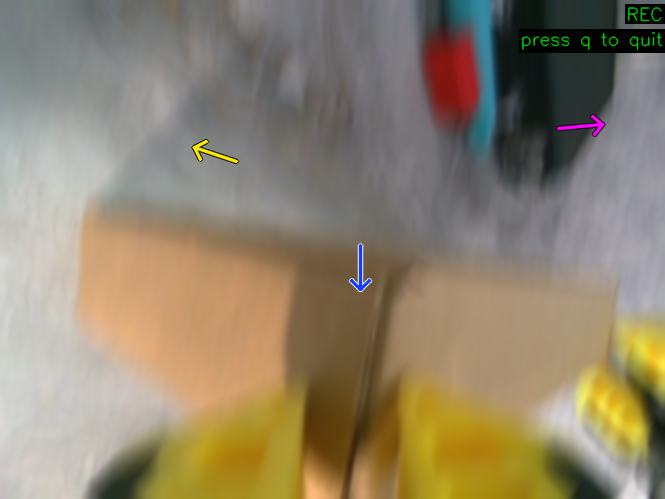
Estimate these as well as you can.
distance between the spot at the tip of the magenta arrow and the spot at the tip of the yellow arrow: 80.1 cm.
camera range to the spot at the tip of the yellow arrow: 21.5 cm.
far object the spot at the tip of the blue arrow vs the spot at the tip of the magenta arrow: The spot at the tip of the magenta arrow.
